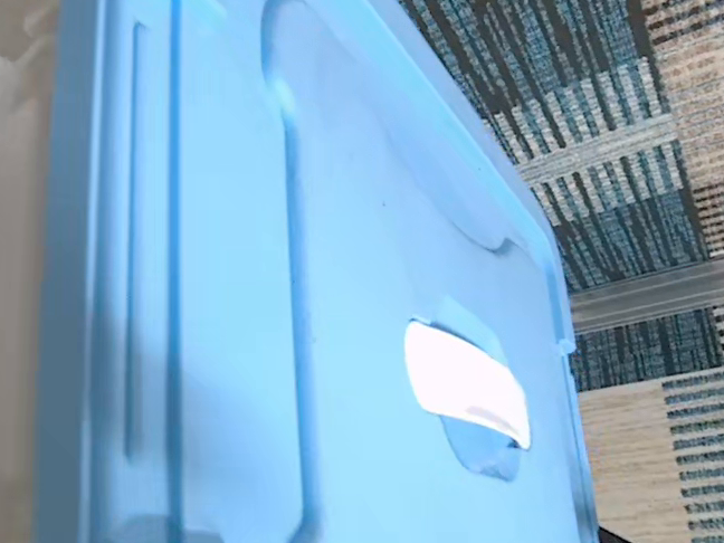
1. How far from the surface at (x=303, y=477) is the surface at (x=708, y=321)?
Approx. 77.2 centimetres
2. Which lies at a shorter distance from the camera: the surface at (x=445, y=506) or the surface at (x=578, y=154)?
The surface at (x=445, y=506)
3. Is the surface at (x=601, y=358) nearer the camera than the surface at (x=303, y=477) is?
No
